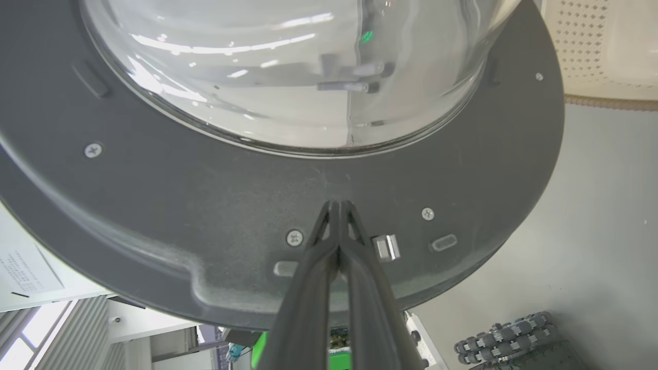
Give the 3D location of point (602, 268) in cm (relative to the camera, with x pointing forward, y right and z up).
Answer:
(37.4, 42.5, -10.0)

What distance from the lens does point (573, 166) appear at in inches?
16.36

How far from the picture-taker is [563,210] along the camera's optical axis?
1.430 ft

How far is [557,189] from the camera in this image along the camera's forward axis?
17.48 inches

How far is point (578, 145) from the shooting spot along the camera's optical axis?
40.7 centimetres

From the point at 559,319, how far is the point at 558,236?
14.7 cm

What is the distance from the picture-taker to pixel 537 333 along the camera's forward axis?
435mm

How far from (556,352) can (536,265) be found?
15.5 centimetres

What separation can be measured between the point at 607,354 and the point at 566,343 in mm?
57

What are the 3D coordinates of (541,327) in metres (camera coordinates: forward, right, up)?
(0.439, 0.381, -0.222)

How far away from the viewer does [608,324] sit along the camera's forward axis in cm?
35.9

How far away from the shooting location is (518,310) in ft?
1.697

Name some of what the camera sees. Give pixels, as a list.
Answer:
- metal latch [385, 247]

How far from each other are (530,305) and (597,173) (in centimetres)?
27.3

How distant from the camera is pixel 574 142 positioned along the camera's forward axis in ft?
1.353
